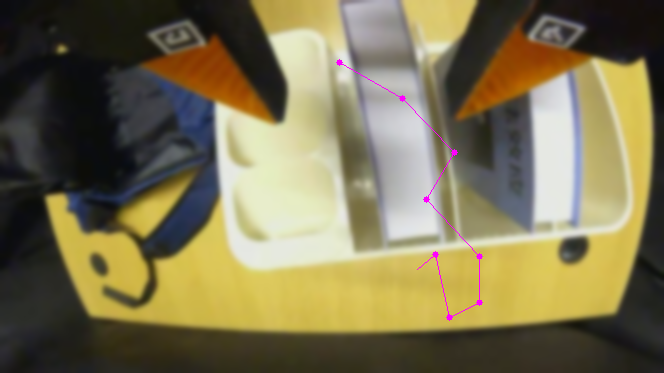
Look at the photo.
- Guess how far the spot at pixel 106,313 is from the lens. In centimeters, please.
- 52.2 centimeters
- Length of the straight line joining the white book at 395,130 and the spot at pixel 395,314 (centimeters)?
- 35.6 centimeters
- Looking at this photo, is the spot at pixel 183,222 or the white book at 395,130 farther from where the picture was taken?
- the spot at pixel 183,222
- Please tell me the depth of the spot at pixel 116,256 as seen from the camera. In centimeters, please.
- 47.0 centimeters
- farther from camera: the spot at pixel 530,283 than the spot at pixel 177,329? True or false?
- false
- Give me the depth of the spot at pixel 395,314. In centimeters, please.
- 41.4 centimeters
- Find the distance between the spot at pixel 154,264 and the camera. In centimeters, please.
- 46.0 centimeters
